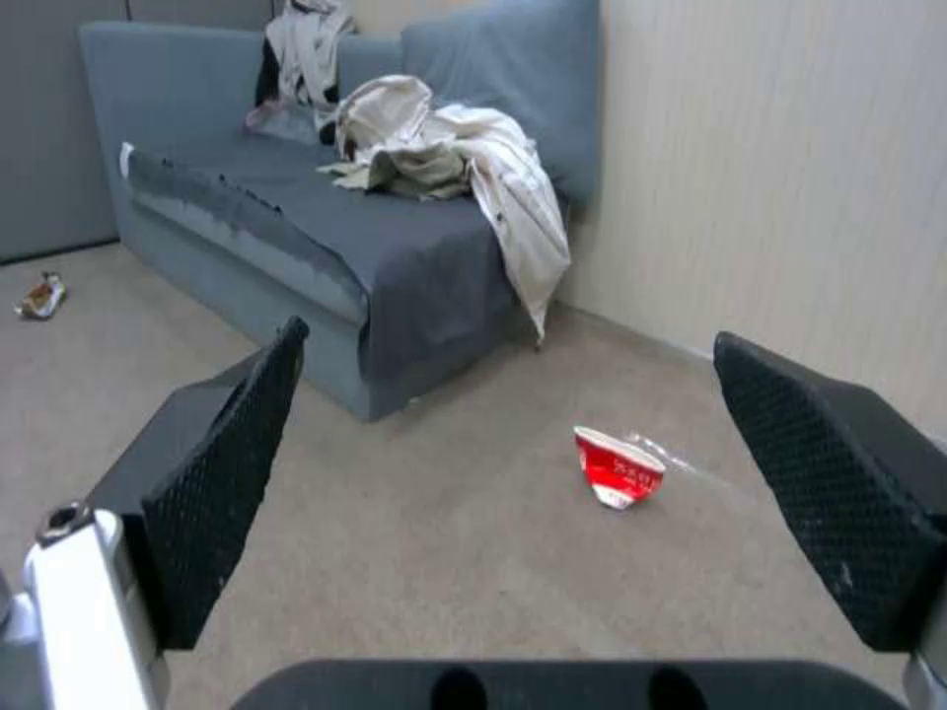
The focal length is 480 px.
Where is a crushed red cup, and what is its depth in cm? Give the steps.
Pixel: (622, 474)
Edges: (580, 460), (657, 489)
Apparent size = √((657 - 580)² + (489 - 460)²) = 82 px
Physical size ≈ 13.1 cm
Depth = focal length × physical size / apparent size = 480 × 13.1 / 82 = 76.7 cm
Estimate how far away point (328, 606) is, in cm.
65.0
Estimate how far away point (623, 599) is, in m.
0.684
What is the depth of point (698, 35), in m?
1.101
